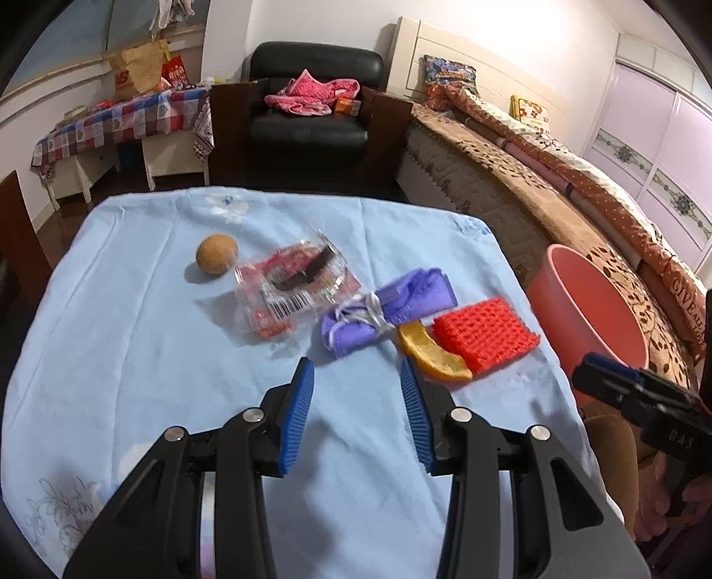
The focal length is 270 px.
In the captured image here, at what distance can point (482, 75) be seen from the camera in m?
1.294

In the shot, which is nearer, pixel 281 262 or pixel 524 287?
pixel 281 262

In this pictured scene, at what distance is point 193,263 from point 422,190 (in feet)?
3.371

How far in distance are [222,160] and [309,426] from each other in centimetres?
128.4

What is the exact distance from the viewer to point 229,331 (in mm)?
177

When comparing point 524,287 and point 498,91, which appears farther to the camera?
point 498,91

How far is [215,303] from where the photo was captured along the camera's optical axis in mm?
189

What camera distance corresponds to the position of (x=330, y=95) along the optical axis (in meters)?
1.165

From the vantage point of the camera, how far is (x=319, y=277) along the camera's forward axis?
0.598 ft

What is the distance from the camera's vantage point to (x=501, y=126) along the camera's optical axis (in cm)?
86.3

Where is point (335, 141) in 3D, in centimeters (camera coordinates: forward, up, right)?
(107.3, 66.9, -9.6)

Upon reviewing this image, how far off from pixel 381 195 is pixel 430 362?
1.277 metres

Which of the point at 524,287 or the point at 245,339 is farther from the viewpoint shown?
the point at 524,287

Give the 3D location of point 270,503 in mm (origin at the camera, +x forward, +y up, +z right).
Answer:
(110, -112, -47)

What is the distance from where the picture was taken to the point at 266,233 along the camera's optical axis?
244 millimetres

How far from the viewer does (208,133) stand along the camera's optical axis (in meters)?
0.920

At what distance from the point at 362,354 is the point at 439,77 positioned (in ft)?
5.860

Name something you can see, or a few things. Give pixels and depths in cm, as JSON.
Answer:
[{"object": "worktop", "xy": [133, 356], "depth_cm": 14.2}]
